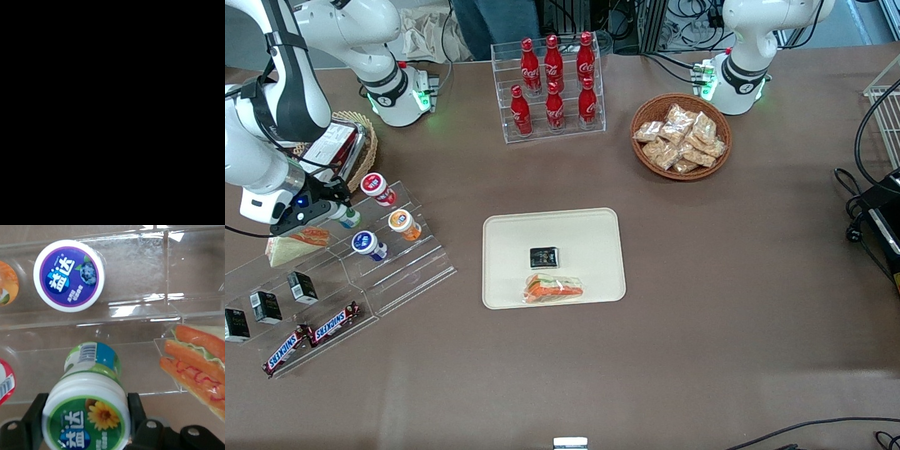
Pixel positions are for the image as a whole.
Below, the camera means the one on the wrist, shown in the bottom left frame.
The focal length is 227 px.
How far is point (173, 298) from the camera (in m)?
0.341
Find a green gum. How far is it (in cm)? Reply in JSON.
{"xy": [86, 420], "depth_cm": 13.2}
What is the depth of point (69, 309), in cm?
17.8
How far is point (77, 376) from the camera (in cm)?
14.1
